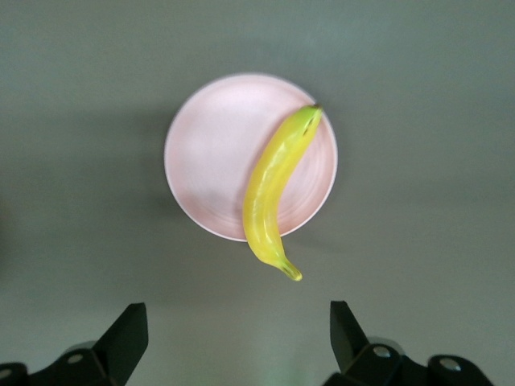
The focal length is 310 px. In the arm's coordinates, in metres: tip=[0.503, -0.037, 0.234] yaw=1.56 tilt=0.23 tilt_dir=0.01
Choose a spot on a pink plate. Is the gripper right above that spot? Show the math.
Pink plate: pixel (220, 132)
Where the gripper would land: (247, 184)
Error right in the image: about -0.031 m
Error up in the image: about 0.058 m
Image right, in the arm's axes = (cos(yaw), sin(yaw)) = (cos(1.56), sin(1.56)) = (0.011, 1.000)
Image up, in the arm's axes = (-sin(yaw), cos(yaw)) = (-1.000, 0.011)
Move = error right * image right + error up * image up = -0.031 * (0.011, 1.000) + 0.058 * (-1.000, 0.011) = (-0.058, -0.030) m
Goal = tip + move = (0.503, -0.037) + (-0.058, -0.030) = (0.445, -0.067) m
Distance to move = sqrt((-0.058)^2 + (-0.030)^2) = 0.065 m
Lined up (within 0.02 m)? 0.065 >= 0.02, so no
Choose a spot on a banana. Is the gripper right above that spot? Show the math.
Banana: pixel (285, 150)
Where the gripper would land: (247, 184)
Error right in the image: about 0.042 m
Error up in the image: about 0.042 m
Image right, in the arm's axes = (cos(yaw), sin(yaw)) = (cos(1.56), sin(1.56)) = (0.011, 1.000)
Image up, in the arm's axes = (-sin(yaw), cos(yaw)) = (-1.000, 0.011)
Move = error right * image right + error up * image up = 0.042 * (0.011, 1.000) + 0.042 * (-1.000, 0.011) = (-0.042, 0.042) m
Goal = tip + move = (0.503, -0.037) + (-0.042, 0.042) = (0.461, 0.005) m
Distance to move = sqrt((-0.042)^2 + 0.042^2) = 0.059 m
Lined up (within 0.02 m)? 0.059 >= 0.02, so no
